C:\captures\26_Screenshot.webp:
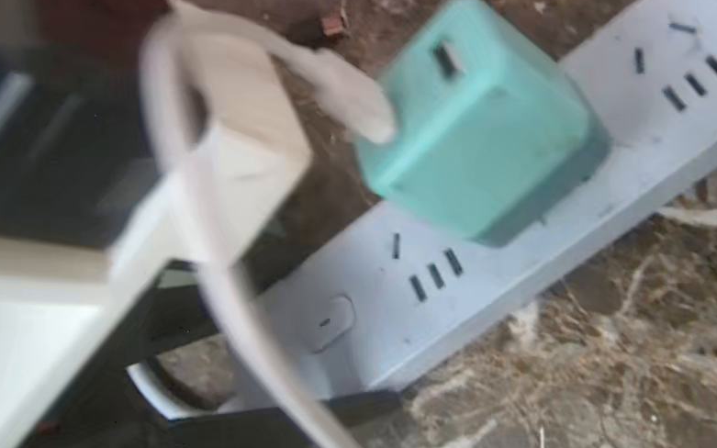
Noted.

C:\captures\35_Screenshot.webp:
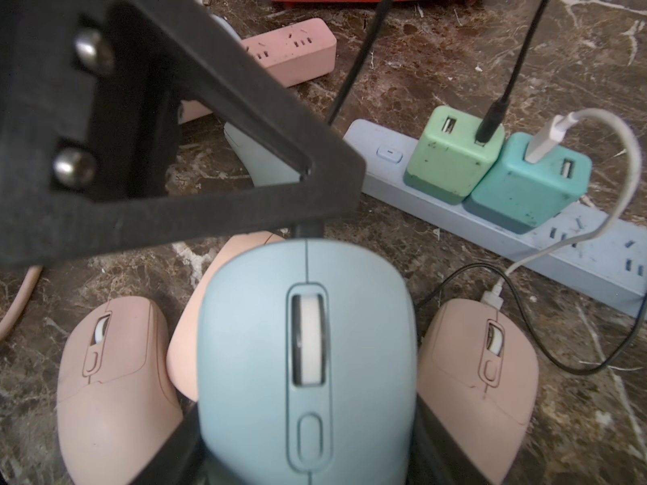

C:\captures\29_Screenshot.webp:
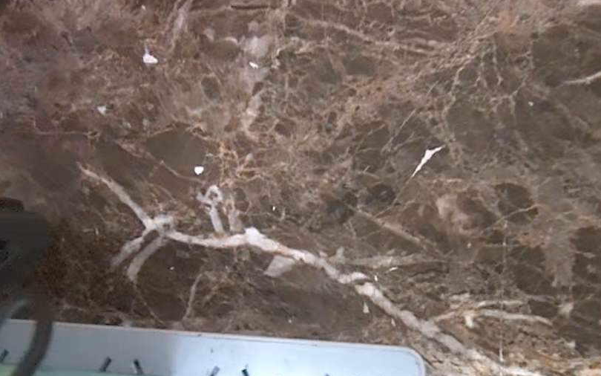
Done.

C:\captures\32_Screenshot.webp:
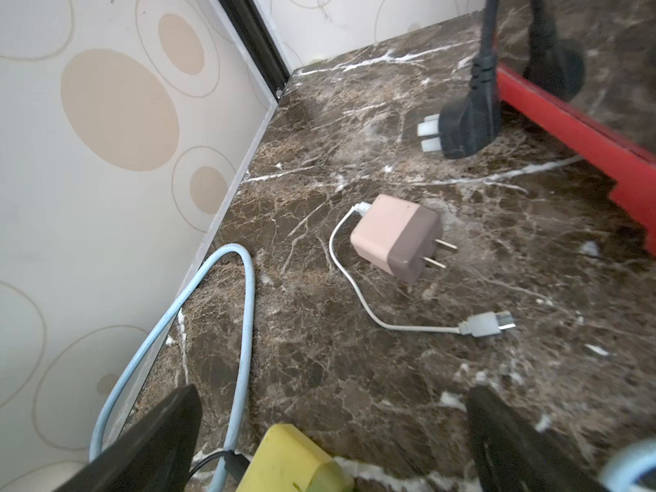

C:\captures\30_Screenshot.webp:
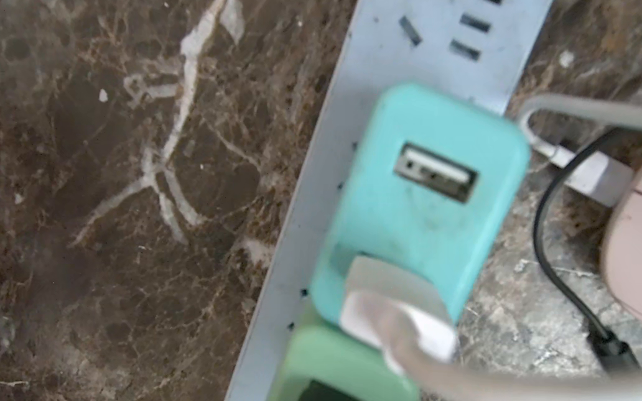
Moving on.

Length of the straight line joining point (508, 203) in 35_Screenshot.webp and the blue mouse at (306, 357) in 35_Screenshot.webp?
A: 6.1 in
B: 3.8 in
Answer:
A: 6.1 in
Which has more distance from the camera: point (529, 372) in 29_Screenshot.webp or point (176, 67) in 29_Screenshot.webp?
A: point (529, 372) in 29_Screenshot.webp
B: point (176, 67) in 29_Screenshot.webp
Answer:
B: point (176, 67) in 29_Screenshot.webp
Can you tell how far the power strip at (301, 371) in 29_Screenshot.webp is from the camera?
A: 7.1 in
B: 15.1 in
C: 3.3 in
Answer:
A: 7.1 in
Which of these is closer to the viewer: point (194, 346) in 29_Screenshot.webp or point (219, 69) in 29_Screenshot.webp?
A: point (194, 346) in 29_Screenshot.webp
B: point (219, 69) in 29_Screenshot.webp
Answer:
A: point (194, 346) in 29_Screenshot.webp
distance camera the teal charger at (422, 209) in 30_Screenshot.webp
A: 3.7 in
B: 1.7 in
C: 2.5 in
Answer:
C: 2.5 in
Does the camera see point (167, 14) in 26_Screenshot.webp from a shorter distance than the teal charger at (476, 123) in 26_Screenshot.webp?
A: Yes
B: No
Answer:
A: Yes
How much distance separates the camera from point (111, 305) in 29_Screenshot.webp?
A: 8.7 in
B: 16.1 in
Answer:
A: 8.7 in
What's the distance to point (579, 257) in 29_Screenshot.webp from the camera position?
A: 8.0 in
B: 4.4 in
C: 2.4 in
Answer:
A: 8.0 in
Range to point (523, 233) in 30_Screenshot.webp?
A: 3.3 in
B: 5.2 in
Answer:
B: 5.2 in
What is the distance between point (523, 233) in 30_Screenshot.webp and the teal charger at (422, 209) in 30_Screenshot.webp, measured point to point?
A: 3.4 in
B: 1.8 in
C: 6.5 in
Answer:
A: 3.4 in
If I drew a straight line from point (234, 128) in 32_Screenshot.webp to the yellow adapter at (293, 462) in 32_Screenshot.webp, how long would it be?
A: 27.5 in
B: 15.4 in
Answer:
B: 15.4 in
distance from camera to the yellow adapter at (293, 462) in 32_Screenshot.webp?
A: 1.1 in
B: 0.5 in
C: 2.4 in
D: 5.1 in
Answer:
D: 5.1 in
